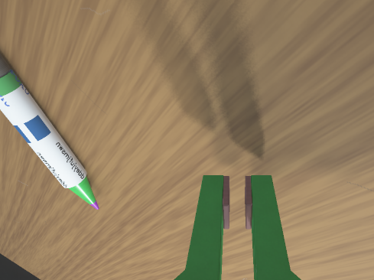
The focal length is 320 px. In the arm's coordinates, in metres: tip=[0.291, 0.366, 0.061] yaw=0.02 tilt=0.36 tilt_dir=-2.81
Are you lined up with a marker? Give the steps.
Marker: pixel (34, 125)
Where the gripper would land: (246, 165)
Offset right in the picture ≈ -0.115 m
Offset up in the picture ≈ 0.000 m
Picture right, in the arm's axes = (cos(yaw), sin(yaw)) = (cos(0.02), sin(0.02)) = (1.000, 0.020)
Picture up, in the arm's axes = (-sin(yaw), cos(yaw)) = (-0.020, 1.000)
Move = offset right * picture right + offset up * picture up = -0.115 * (1.000, 0.020) + 0.000 * (-0.020, 1.000) = (-0.115, -0.002) m
Target = tip + move = (0.291, 0.366) + (-0.115, -0.002) = (0.176, 0.364) m
Distance to move = sqrt((-0.115)^2 + (-0.002)^2) = 0.115 m
Lined up (within 0.02 m)? 0.115 >= 0.02, so no
